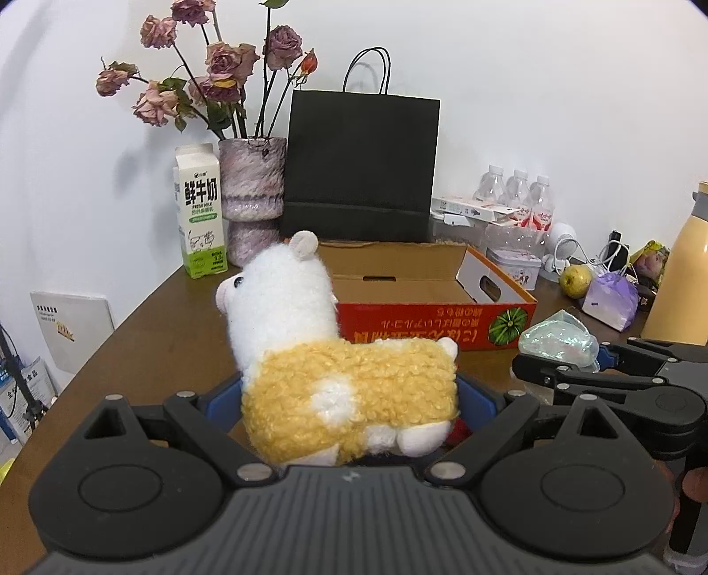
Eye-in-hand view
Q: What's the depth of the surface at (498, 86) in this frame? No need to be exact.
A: The range from the camera to the surface at (498, 86) is 21 inches.
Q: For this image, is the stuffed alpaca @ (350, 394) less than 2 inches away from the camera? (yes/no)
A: no
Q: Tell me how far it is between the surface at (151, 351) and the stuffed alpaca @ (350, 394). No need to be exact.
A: The segment joining the surface at (151, 351) and the stuffed alpaca @ (350, 394) has a length of 13 inches.
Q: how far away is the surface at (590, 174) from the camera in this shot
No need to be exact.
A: The distance from the camera to the surface at (590, 174) is 24 inches.
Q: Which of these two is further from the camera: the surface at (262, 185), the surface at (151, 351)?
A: Between the surface at (262, 185) and the surface at (151, 351), the object deeper in the scene is the surface at (262, 185).
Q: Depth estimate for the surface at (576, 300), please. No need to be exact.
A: The surface at (576, 300) is at a depth of 22 inches.
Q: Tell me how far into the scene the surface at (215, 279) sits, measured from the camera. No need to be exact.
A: From the viewpoint of this photo, the surface at (215, 279) is 21 inches away.
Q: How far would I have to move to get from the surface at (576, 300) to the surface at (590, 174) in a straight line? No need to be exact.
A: The direct distance between the surface at (576, 300) and the surface at (590, 174) works out to 13 inches.
